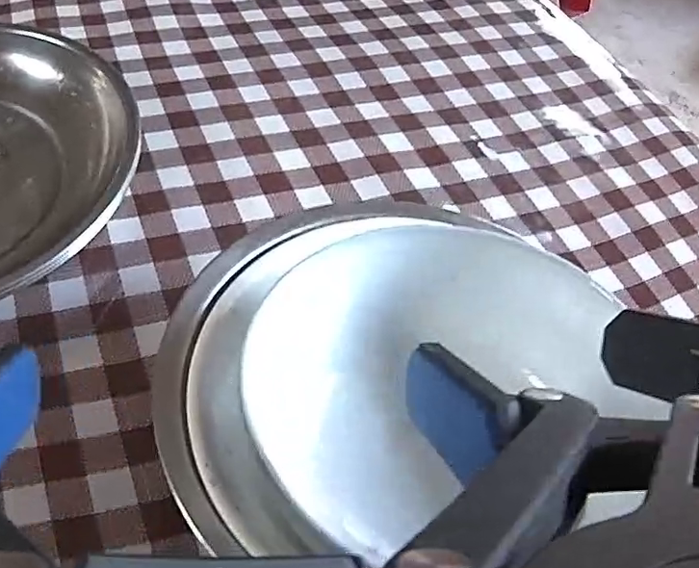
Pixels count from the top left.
How far into the scene is point [642, 532], counting from the camera? Answer: Approx. 69 millimetres.
hey which is further back, point [30, 152] or point [690, 502] Answer: Point [30, 152].
farther from camera: point [351, 566] or point [143, 398]? Answer: Point [143, 398].
